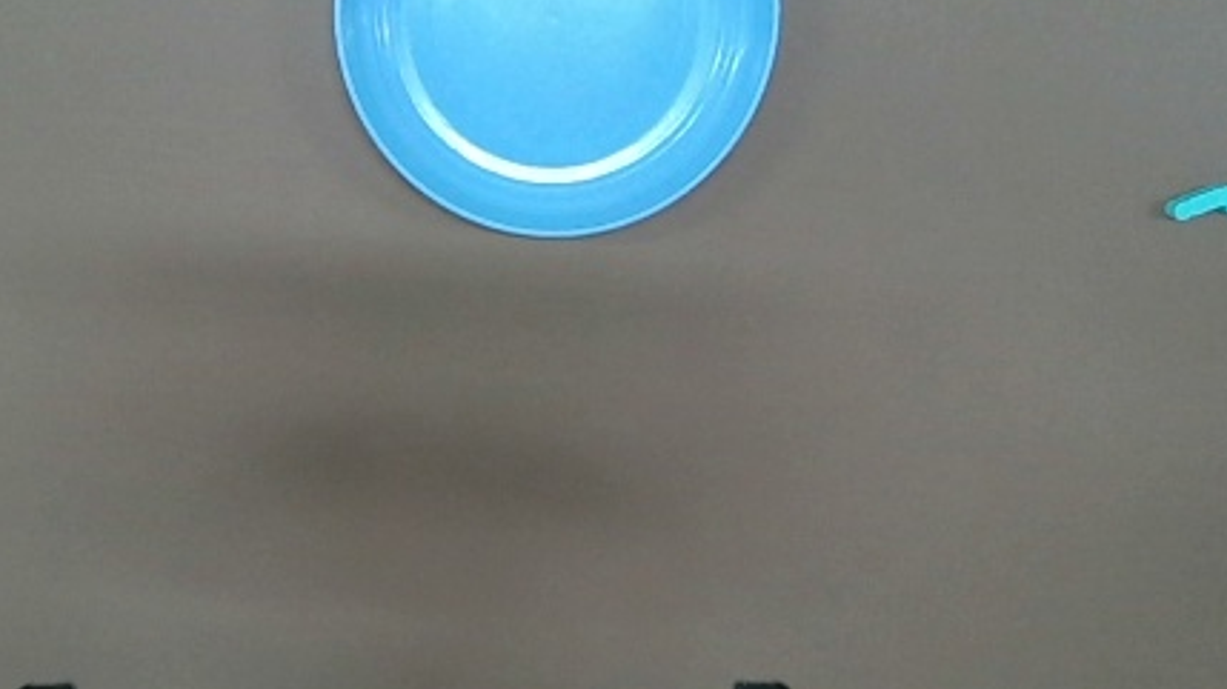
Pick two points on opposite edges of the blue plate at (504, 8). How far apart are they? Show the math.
Actual span ≈ 19.6 cm
Endpoints: (336, 8), (776, 8)
Apparent span = 776 − 336 = 440 px
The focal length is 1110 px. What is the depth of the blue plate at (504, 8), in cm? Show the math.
Depth = focal length × actual span / apparent span = 1110 × 19.6 / 440 = 49.4 cm
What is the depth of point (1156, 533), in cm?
56.9
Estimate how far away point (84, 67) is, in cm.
51.9
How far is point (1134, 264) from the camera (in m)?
0.54
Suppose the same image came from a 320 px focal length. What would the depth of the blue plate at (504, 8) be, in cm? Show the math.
Depth = focal length × actual span / apparent span = 320 × 19.6 / 440 = 14.3 cm
